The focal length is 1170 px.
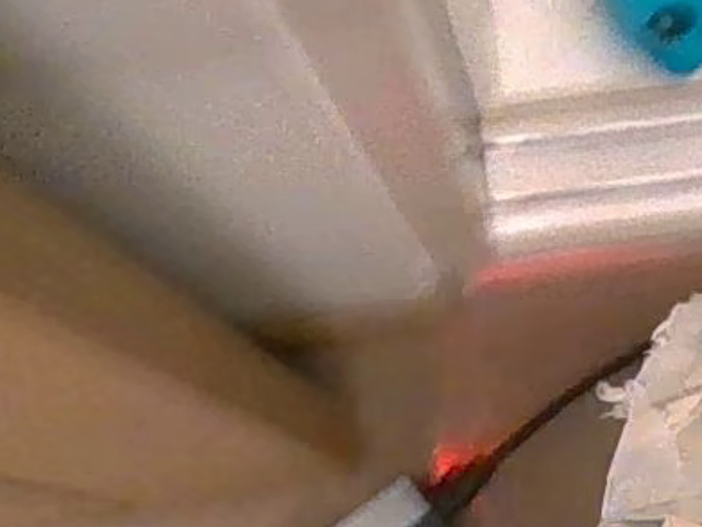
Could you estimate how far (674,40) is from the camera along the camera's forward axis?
29.58 inches

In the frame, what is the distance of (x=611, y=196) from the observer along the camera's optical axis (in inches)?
31.38

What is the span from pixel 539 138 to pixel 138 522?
1.295ft

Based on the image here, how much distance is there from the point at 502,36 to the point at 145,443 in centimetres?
38.0

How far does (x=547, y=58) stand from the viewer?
82.4cm

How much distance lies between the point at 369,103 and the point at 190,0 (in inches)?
5.10

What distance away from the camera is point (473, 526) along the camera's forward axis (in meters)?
0.818

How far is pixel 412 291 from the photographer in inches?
32.10

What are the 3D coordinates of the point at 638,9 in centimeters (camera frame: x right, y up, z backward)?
(18.7, 16.6, -75.6)

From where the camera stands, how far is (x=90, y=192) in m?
0.607

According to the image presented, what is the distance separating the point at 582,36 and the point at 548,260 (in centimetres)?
15.9

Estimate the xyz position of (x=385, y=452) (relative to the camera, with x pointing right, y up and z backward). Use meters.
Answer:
(0.026, -0.137, -0.850)

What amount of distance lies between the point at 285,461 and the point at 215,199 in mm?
199

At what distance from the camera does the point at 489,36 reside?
83.2cm

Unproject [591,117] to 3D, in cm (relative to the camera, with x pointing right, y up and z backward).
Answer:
(16.8, 10.3, -81.0)

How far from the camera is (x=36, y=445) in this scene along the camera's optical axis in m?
0.627

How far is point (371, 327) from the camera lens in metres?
0.869
